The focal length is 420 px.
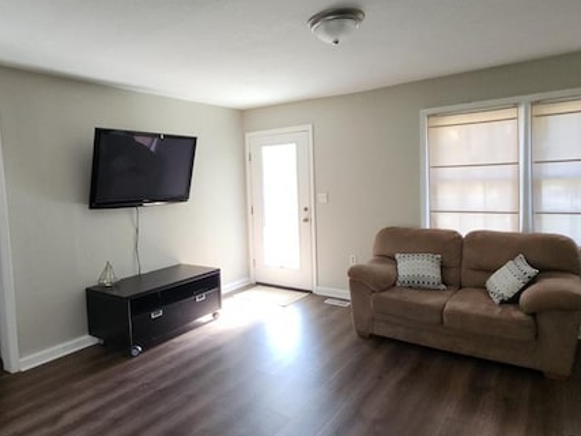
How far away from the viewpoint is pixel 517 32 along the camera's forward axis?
9.31ft

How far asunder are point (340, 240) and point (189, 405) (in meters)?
2.62

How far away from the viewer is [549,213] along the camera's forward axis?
372 cm

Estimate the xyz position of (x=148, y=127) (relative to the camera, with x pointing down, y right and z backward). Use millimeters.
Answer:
(-903, -1414, -3993)

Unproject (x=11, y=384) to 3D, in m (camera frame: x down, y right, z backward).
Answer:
(1.19, -1.98, -2.78)

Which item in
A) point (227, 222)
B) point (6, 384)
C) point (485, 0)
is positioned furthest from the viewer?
point (227, 222)

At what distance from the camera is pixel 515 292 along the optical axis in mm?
3218

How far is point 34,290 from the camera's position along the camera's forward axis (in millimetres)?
3071

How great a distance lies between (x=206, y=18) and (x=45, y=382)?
268cm

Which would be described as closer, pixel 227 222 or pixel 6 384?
pixel 6 384

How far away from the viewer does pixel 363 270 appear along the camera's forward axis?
3.59m

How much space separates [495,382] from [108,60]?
11.4 ft

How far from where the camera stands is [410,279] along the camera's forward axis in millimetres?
3646

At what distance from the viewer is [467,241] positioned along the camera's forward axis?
3780mm

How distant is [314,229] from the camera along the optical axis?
487 centimetres

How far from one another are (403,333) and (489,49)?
2.23 meters

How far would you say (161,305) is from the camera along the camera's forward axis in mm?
3519

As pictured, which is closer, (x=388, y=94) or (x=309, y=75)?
(x=309, y=75)

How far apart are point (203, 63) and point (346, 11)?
4.16ft

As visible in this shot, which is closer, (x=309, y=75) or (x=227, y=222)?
(x=309, y=75)

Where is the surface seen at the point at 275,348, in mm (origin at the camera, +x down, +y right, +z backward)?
(1065, -134, -3443)

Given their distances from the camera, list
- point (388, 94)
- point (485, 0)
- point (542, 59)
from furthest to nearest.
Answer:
point (388, 94) → point (542, 59) → point (485, 0)

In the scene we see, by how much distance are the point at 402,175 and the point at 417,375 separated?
6.51ft
